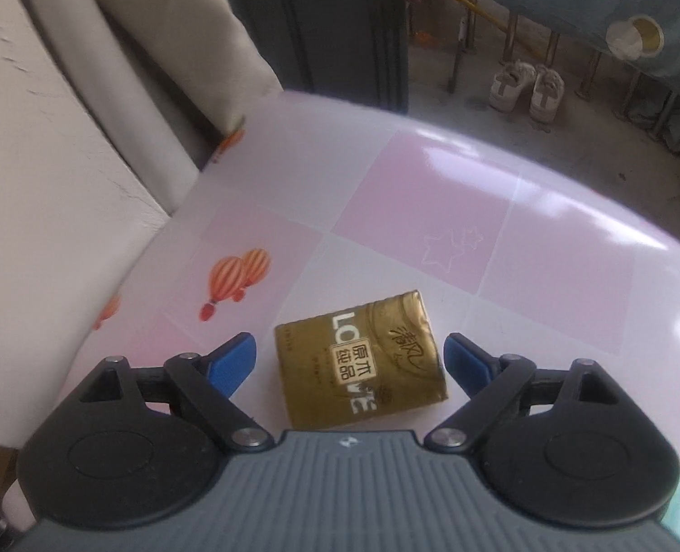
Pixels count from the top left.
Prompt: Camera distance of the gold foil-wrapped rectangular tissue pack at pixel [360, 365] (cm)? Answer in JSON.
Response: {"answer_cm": 13.3}

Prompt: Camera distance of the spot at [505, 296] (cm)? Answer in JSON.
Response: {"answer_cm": 18.0}

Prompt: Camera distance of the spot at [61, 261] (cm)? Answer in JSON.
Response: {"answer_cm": 17.6}

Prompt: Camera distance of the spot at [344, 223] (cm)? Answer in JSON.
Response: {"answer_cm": 21.3}

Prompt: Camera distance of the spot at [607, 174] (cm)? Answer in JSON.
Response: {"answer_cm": 71.8}

